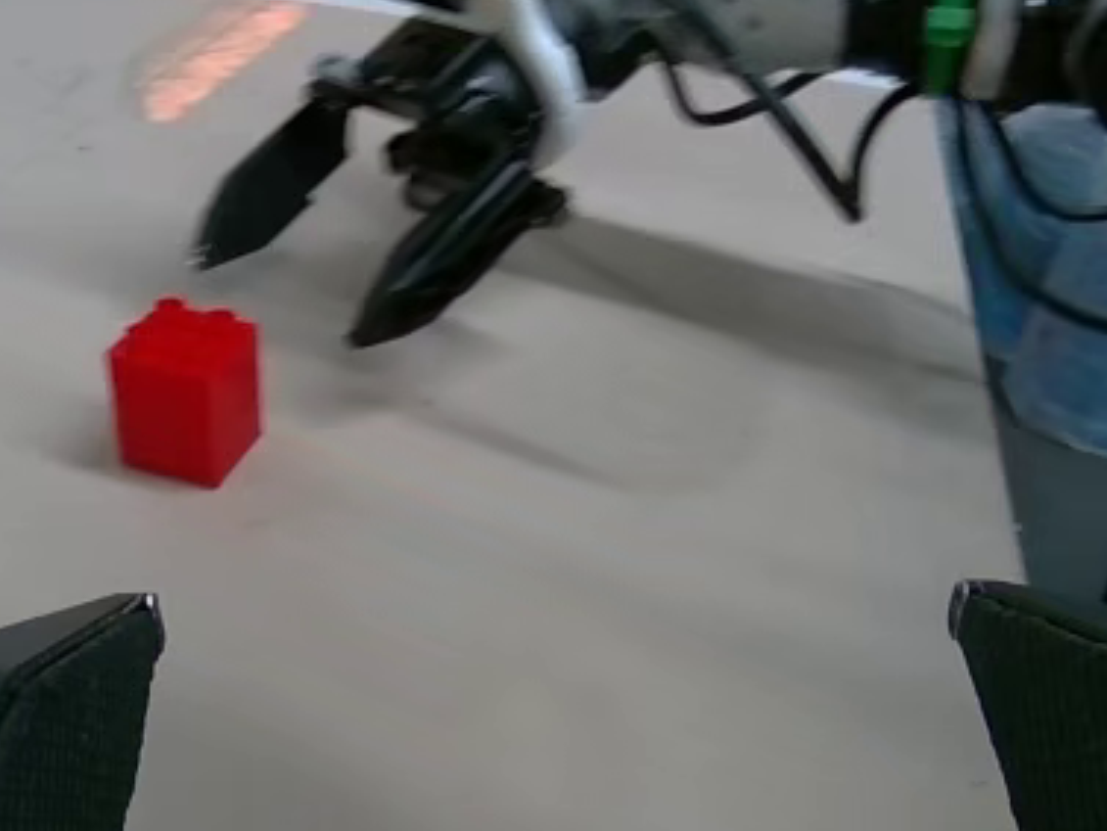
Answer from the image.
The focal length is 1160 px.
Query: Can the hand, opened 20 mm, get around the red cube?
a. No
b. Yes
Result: a.
